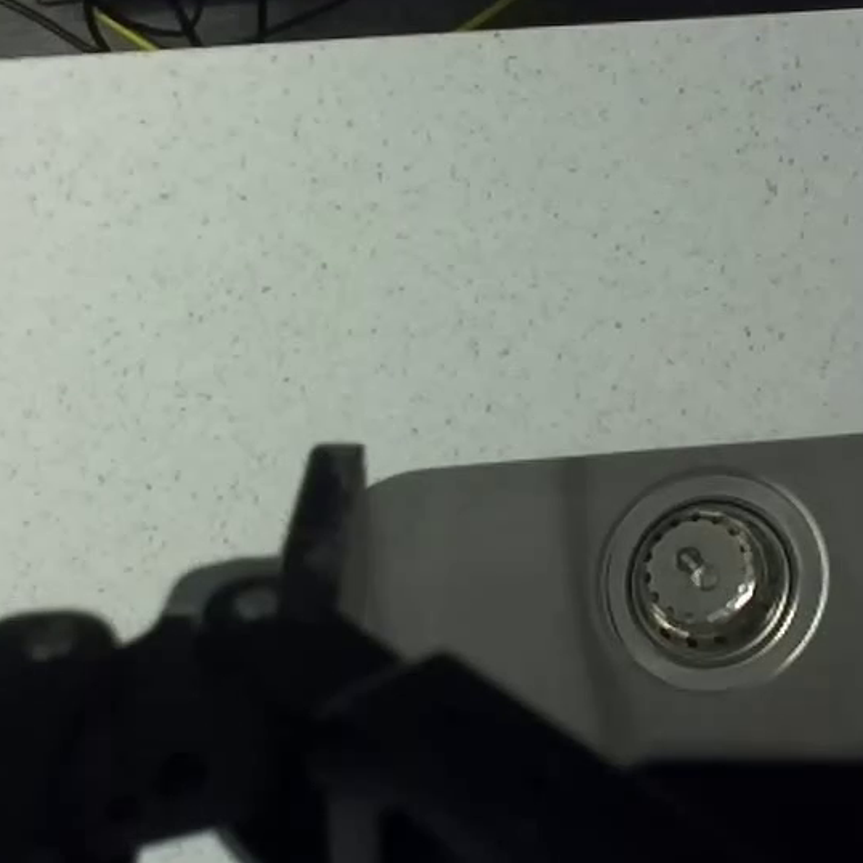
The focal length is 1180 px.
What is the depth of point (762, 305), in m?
0.43
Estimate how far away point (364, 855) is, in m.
0.10
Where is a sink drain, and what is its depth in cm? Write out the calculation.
Position in the image: (719, 563)
Endpoints: (607, 581), (825, 581)
Span in the image = 825 - 607 = 218 px
True span ≈ 11.2 cm
Depth = focal length · true span / span in the image = 1180 · 11.2 / 218 = 60.6 cm
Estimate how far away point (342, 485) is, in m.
0.14
